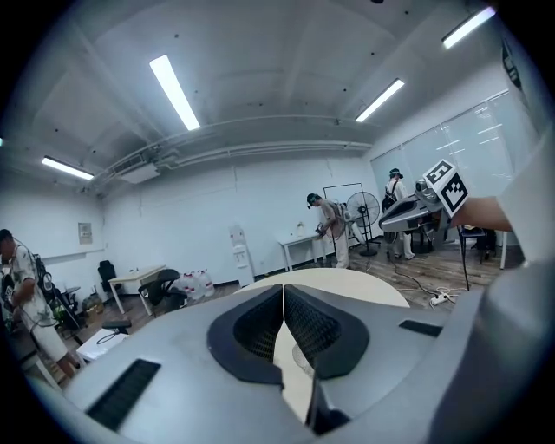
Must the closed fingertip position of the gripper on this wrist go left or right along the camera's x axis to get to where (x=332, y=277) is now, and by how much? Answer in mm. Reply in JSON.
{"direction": "right", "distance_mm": 336}

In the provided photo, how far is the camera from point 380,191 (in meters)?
3.200

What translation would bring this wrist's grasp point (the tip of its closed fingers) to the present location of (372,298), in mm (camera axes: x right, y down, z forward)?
(405, 289, 351)

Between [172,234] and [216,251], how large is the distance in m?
1.099

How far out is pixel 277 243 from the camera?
2.883m

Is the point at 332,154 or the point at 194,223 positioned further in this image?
the point at 332,154

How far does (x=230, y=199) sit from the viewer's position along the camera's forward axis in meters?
2.719

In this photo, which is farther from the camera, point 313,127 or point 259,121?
point 313,127

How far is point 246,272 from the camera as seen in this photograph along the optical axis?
250.7 centimetres

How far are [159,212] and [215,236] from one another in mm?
1484

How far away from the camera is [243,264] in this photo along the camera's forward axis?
2.507 metres

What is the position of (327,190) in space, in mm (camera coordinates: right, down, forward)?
(1120, -736, 2911)

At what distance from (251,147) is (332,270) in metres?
2.524

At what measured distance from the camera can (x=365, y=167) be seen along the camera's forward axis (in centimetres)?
343.4

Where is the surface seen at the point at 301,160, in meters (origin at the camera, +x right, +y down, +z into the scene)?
(0.553, -1.531, 3.088)

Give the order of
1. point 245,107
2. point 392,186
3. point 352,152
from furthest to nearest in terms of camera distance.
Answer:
point 352,152, point 245,107, point 392,186

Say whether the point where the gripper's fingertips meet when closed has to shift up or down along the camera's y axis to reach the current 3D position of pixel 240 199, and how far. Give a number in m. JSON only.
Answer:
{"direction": "up", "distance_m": 0.531}

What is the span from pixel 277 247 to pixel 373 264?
6.429 ft

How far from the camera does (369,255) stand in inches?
97.10

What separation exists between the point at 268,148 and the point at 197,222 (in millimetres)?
2168

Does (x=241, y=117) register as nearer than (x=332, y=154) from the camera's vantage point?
Yes

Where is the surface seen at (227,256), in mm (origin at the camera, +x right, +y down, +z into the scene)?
(-1100, 735, 2643)

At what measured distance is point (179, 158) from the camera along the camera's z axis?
2067 mm

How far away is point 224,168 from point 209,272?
91.71 inches

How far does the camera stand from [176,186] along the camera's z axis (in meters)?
2.489

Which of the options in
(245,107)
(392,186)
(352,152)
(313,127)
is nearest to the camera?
(392,186)

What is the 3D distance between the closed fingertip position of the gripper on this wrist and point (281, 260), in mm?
2899
